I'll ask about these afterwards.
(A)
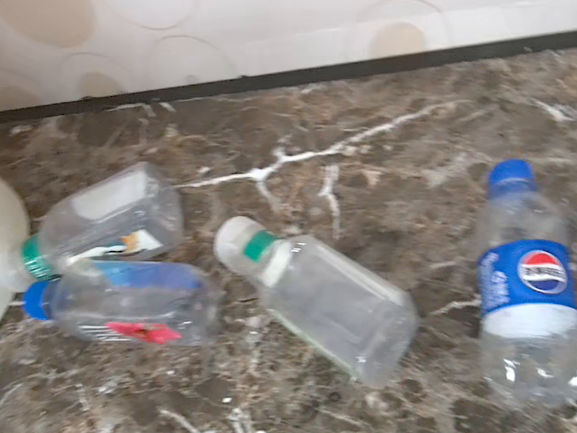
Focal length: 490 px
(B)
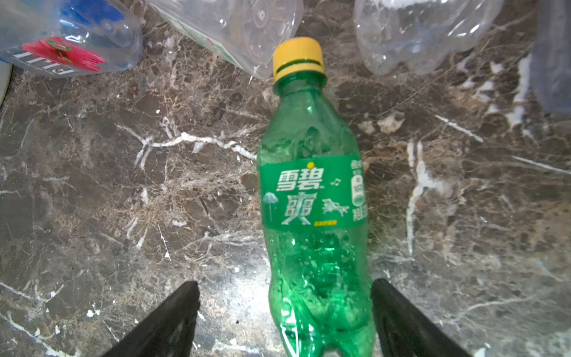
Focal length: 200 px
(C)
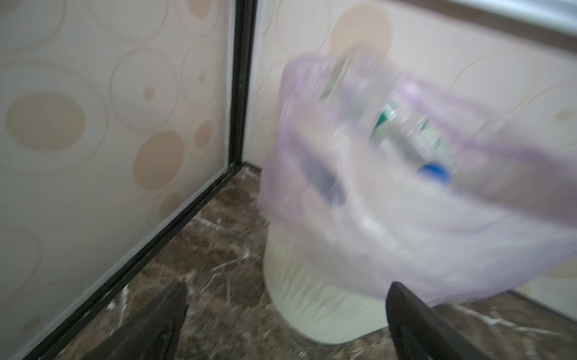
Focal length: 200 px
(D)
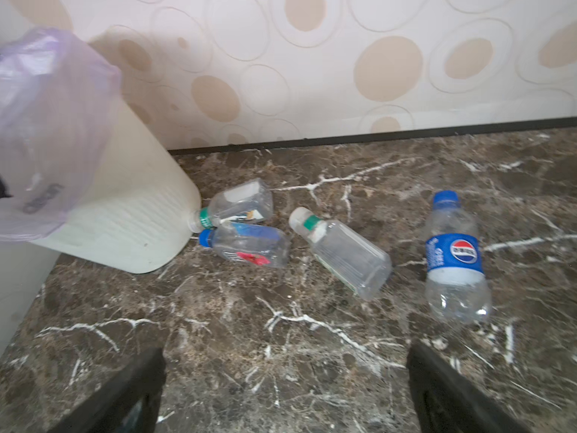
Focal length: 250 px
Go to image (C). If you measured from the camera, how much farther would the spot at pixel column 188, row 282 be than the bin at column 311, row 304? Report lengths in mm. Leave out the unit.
83

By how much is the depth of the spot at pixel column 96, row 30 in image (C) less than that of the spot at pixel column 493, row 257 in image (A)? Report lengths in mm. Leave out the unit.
98

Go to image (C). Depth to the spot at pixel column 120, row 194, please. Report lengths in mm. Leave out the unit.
302

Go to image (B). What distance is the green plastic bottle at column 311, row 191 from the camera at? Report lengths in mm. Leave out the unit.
93

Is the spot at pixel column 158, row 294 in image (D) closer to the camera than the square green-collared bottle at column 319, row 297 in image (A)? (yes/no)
No

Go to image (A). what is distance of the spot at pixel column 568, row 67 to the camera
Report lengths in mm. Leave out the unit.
414

